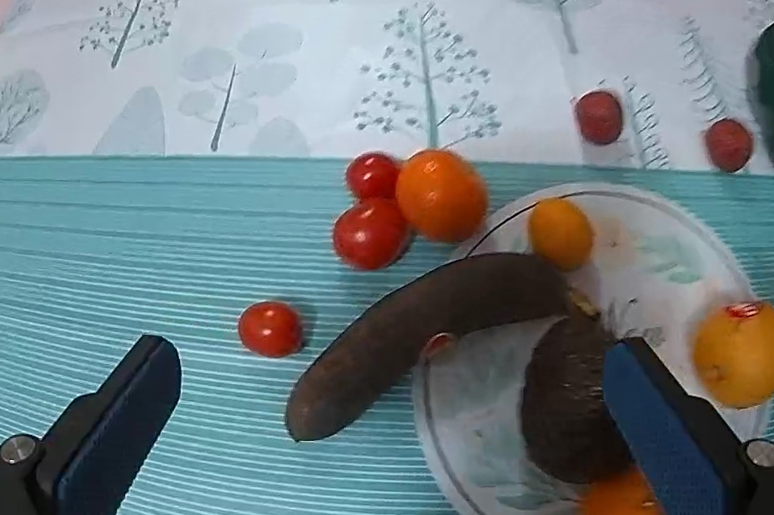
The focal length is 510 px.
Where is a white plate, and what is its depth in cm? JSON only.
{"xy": [660, 270], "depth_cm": 24.5}
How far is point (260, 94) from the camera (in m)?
0.30
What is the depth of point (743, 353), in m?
0.18
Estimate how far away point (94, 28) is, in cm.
34.4
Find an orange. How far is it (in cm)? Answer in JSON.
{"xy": [441, 194], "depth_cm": 22.8}
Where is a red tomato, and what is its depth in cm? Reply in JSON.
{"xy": [372, 228], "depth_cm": 23.4}
